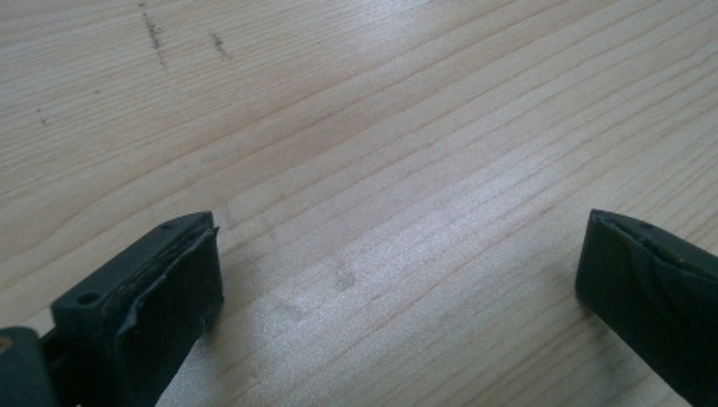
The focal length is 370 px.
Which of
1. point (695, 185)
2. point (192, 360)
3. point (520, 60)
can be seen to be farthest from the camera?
point (520, 60)

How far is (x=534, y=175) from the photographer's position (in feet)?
0.369

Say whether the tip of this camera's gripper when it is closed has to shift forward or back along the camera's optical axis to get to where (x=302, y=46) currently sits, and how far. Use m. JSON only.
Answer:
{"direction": "forward", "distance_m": 0.023}

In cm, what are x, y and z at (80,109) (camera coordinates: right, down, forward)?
(-9.5, -3.2, 12.4)

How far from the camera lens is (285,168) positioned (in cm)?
11.4

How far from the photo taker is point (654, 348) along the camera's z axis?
0.224ft

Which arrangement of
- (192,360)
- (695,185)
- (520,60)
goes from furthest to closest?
1. (520,60)
2. (695,185)
3. (192,360)

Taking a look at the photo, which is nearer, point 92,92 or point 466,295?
point 466,295

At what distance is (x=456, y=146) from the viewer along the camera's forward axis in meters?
0.117

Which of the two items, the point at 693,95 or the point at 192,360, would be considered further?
the point at 693,95

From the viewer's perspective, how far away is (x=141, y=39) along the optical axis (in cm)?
13.9

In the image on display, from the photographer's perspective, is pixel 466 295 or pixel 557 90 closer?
pixel 466 295

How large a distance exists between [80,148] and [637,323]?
157mm

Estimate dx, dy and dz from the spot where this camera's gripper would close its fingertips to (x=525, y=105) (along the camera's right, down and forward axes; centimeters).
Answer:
(4.7, -4.1, 1.1)

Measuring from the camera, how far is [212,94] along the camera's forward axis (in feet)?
0.417

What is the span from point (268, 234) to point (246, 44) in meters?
0.078

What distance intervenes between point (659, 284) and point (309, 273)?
7.6cm

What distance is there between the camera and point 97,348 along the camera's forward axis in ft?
0.174

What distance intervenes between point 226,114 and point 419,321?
0.295 ft

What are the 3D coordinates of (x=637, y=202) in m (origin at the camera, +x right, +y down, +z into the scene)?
(0.083, 0.000, 0.108)

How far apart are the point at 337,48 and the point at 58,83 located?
3.95 inches

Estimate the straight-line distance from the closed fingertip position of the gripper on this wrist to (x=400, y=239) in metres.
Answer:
0.010

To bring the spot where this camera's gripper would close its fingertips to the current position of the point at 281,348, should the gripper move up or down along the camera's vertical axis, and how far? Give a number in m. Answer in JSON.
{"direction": "down", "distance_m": 0.029}

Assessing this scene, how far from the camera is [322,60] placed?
0.134 m

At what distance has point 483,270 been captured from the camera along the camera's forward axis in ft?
0.327

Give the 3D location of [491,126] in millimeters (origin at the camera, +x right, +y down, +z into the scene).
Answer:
(43, -25, 121)

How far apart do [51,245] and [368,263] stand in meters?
0.090
